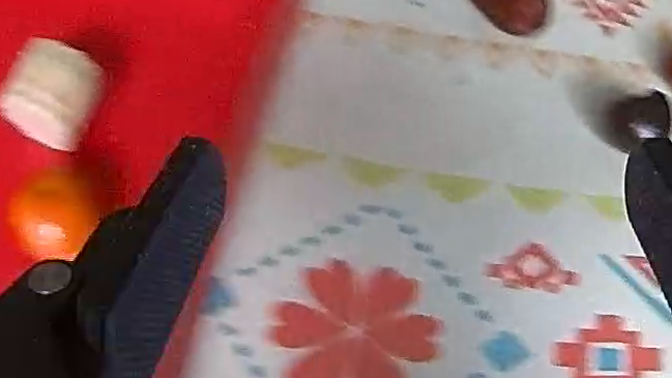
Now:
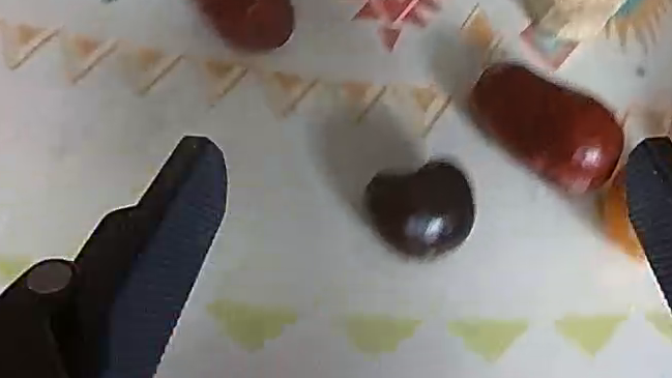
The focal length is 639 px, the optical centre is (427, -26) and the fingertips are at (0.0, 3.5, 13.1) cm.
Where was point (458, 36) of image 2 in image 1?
[652, 33]
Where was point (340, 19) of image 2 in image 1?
[573, 19]
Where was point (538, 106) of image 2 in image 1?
out of view
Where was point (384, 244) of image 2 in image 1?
[618, 154]
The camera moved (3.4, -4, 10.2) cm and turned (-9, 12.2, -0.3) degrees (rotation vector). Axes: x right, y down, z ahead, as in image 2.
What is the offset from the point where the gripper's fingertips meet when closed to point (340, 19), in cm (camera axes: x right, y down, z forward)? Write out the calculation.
Same point in image 1: (573, 19)
Lens distortion: small
Corrected for the turn = (573, 19) rotated by (9, -12.2, 0.3) degrees = (434, -81)
Shift in y = -81 − 19 = -100 px
Pixels from centre = -81 − (-26) = -55 px
Depth = (focal length × move down − pixels from centre × move ahead) ÷ shift = (639 × (-4) − (-55) × 10.2) ÷ (-100) = (-2556 − (-561)) ÷ (-100) = -1995 ÷ (-100) = 19.9 cm
Right of the camera = (x − centre x) × depth ÷ focal length = (340 − 427) × 19.9 ÷ 639 = -2.7 cm
Down from the camera = (y − centre y) × depth ÷ focal length = (19 − (-26)) × 19.9 ÷ 639 = 1.4 cm
From the fingertips = (right, down, depth) − fingertips = (-2.7, 1.4, 19.9) − (0.0, 3.5, 13.1) = (-2.7, -2.1, 6.8) cm
Would closing now pinch that exact spot? no
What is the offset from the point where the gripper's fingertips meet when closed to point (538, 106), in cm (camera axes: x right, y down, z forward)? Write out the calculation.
Same point in image 1: out of view, so can't triangulate
Estimated depth ≈ 17.4 cm
Right of the camera = (x − centre x) × depth ÷ focal length = (538 − 427) × 17.4 ÷ 639 = 3.0 cm
Down from the camera = (y − centre y) × depth ÷ focal length = (106 − (-26)) × 17.4 ÷ 639 = 3.6 cm
From the fingertips = (right, down, depth) − fingertips = (3.0, 3.6, 17.4) − (0.0, 3.5, 13.1) = (3.0, 0.1, 4.3) cm
Would closing now pinch that exact spot? no
